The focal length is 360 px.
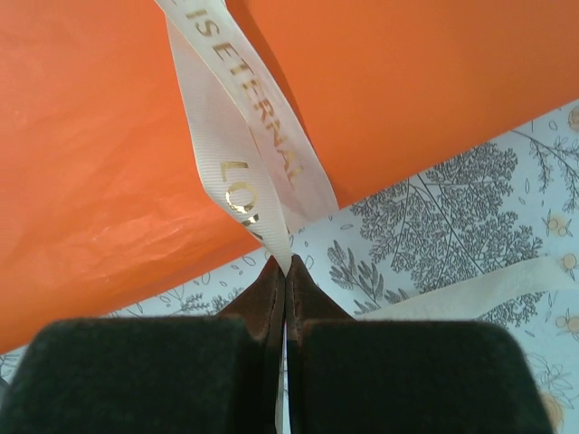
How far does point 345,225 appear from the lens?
21.6cm

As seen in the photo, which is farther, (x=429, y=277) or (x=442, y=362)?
(x=429, y=277)

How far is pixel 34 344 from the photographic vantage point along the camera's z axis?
0.03m

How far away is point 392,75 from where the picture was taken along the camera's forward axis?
0.585 ft

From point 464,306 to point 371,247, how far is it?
7.9 centimetres

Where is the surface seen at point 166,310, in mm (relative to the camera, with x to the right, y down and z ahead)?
(-76, 58, 218)

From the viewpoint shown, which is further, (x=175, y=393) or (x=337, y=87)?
(x=337, y=87)

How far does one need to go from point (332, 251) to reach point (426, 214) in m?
0.06

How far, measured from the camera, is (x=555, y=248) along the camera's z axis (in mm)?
233

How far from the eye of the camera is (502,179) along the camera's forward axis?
0.721ft

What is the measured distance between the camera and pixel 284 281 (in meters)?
0.11

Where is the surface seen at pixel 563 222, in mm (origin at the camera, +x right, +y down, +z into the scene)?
(177, 5, 230)

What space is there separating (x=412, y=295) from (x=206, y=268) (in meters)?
0.13

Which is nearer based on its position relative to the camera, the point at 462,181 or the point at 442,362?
the point at 442,362

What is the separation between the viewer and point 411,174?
21.3 centimetres

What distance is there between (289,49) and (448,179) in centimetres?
12.3

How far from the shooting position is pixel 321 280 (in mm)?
222
